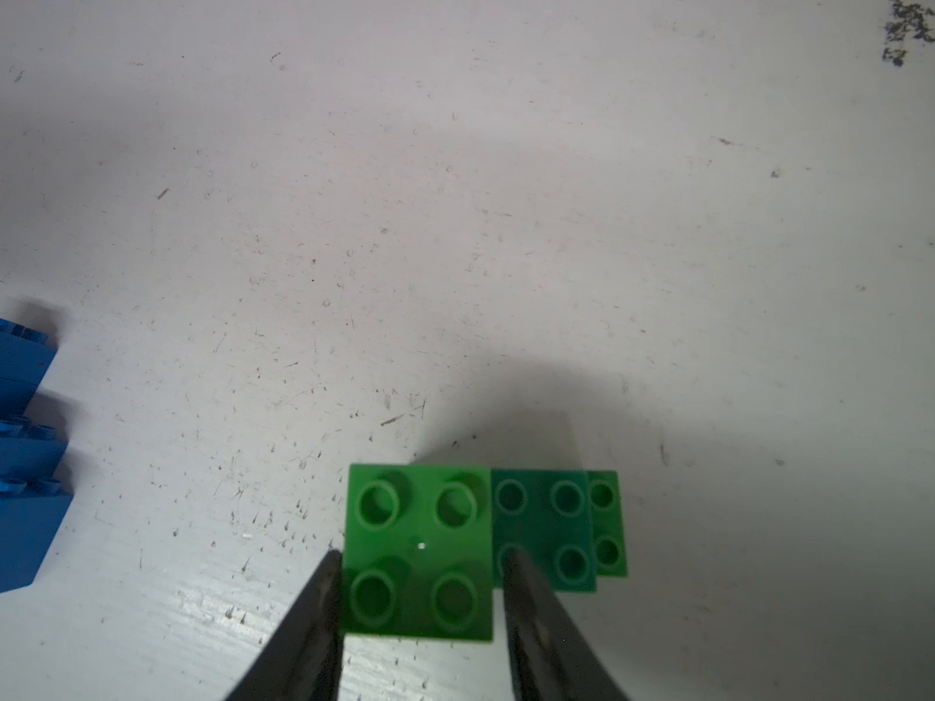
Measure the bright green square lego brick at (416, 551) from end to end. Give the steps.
Physical size ≈ 3.1 cm
Opposite edges: (344, 550), (491, 554)
Size in pixels = √((491 − 344)² + (554 − 550)²) = 147 px
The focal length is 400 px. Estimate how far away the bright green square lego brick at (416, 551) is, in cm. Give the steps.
Depth = focal length × physical size ÷ size in pixels = 400 × 3.1 ÷ 147 = 8.4 cm
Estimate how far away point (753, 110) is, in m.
0.217
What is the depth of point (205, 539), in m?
0.178
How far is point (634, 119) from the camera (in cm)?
22.1
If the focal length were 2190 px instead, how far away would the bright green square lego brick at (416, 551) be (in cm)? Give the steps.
Depth = focal length × physical size ÷ size in pixels = 2190 × 3.1 ÷ 147 = 46.2 cm
